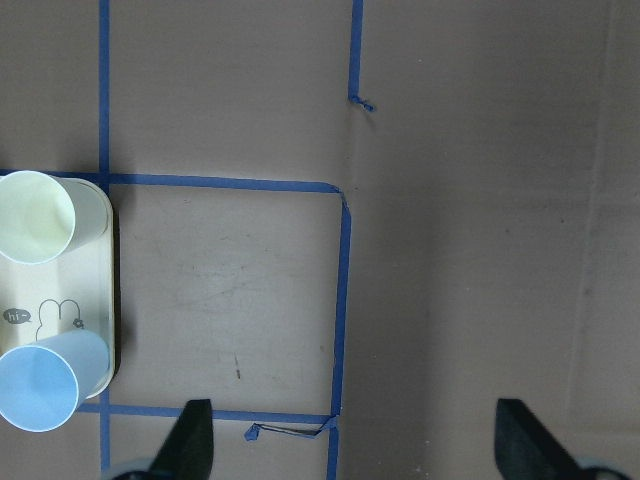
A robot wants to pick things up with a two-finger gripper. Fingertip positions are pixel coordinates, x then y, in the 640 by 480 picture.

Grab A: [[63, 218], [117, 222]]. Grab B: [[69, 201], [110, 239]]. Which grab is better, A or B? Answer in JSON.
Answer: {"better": "A", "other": "slips"}

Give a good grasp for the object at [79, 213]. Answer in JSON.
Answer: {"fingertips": [[74, 162], [91, 262]]}

